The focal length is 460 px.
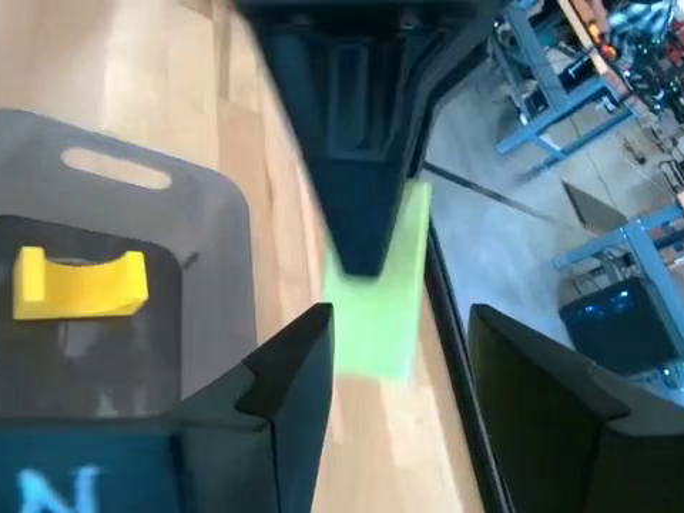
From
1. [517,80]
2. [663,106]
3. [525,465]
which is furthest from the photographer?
[517,80]

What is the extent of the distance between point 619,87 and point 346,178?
327.8cm

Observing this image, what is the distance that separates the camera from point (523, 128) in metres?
3.21

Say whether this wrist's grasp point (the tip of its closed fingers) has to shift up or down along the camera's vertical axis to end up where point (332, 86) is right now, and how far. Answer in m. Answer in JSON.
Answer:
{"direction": "up", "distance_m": 0.067}

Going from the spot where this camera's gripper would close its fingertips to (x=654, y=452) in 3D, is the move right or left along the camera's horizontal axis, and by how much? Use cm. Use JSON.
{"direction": "right", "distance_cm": 2.1}

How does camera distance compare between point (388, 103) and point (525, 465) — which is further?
point (388, 103)

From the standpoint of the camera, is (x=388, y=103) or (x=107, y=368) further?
(x=107, y=368)

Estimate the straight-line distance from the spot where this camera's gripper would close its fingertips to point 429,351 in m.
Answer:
0.37

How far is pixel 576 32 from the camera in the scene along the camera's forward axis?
290.9cm

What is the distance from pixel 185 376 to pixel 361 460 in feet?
0.49

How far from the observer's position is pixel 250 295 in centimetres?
28.7

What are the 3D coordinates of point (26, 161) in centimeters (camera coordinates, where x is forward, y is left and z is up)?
(25.0, 17.0, 5.1)

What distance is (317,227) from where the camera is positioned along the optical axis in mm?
449

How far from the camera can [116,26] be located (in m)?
0.40

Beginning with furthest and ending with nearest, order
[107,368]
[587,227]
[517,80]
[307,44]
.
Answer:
[587,227] → [517,80] → [107,368] → [307,44]

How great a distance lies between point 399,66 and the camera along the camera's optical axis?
0.421 ft

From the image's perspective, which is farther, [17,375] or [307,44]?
[17,375]

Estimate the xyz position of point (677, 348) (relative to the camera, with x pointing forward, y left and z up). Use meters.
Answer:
(2.333, -1.757, -0.482)

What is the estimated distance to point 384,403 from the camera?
39.7 centimetres

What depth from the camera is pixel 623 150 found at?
4.67 m

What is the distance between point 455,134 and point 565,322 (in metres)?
1.38

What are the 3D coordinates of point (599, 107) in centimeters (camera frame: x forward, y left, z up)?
(344.3, -197.3, 114.2)

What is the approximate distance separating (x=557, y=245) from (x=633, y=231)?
1.895ft

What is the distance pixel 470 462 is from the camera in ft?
1.41

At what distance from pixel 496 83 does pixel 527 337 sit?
4130mm

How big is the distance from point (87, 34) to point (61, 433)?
0.43 meters

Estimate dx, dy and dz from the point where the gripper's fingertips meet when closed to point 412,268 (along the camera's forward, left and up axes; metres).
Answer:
(0.037, -0.009, 0.014)
